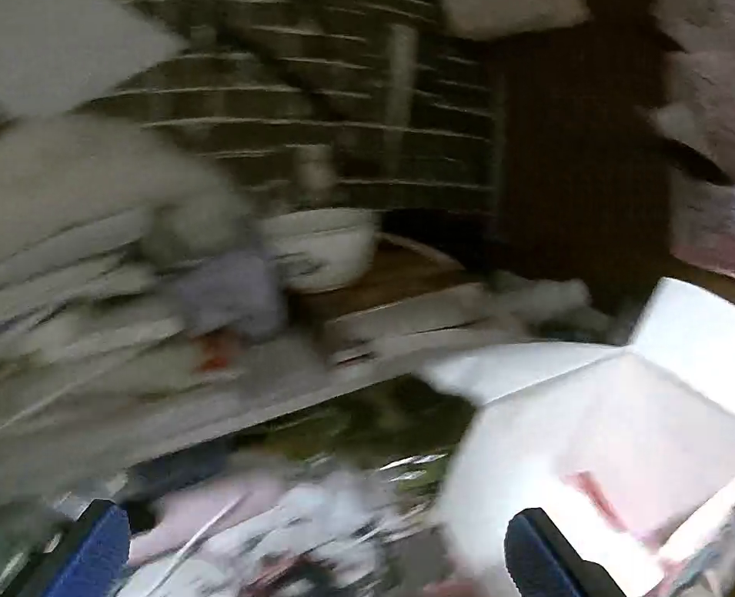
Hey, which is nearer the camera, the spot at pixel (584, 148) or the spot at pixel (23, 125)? spot at pixel (23, 125)
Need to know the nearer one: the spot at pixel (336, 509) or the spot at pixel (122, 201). spot at pixel (336, 509)
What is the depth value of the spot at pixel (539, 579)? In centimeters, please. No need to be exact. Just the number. 9
